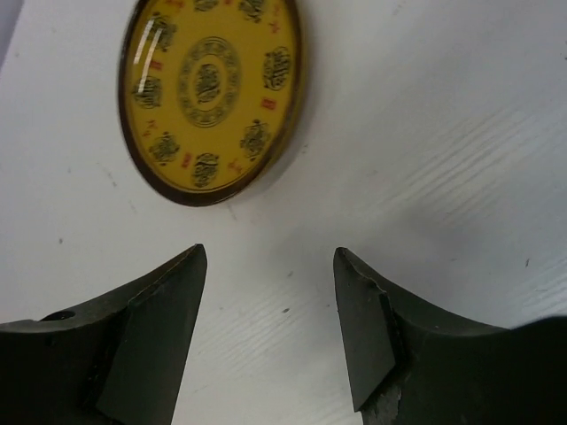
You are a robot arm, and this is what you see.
What's the lateral misalignment of the mustard patterned plate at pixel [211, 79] relative to the jaws? Tell me briefly.
Estimate: 42 millimetres left.
how far till the fingertips are even with the mustard patterned plate
Answer in a sentence.
That'd be 131 millimetres.
